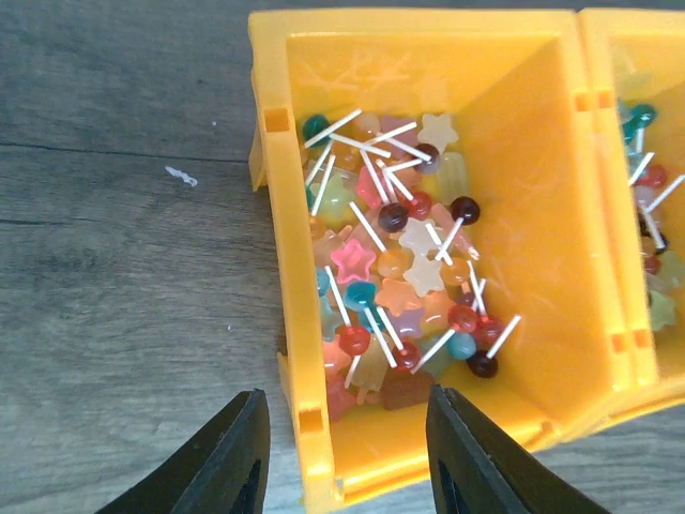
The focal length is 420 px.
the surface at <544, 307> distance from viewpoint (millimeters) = 178
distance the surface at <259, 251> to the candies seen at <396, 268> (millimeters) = 66
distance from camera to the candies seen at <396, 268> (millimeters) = 202
